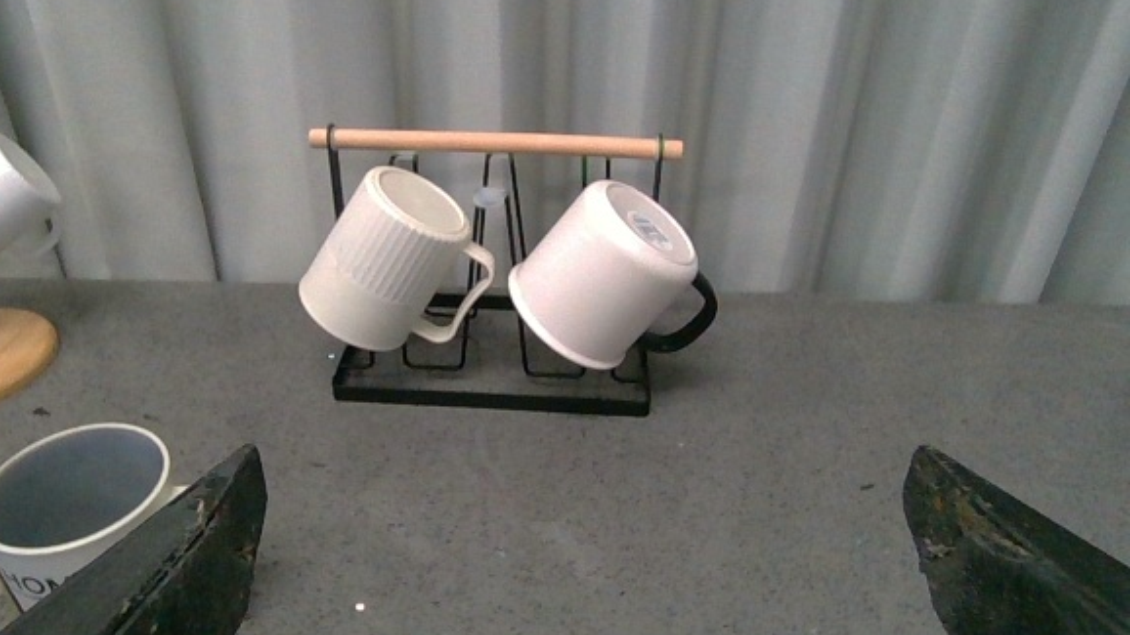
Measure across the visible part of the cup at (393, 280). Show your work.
Real size ≈ 11.4 cm
Edges: (351, 344), (449, 198)
Size in pixels = √((449 - 351)² + (344 - 198)²) = 176 px
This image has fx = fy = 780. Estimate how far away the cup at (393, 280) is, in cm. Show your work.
Distance from the camera = focal length × real size / size in pixels = 780 × 11.4 / 176 = 50.5 cm
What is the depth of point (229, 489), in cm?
8.7
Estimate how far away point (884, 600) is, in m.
0.409
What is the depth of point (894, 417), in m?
0.541
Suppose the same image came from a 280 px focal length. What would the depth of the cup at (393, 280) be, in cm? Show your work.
Distance from the camera = focal length × real size / size in pixels = 280 × 11.4 / 176 = 18.1 cm
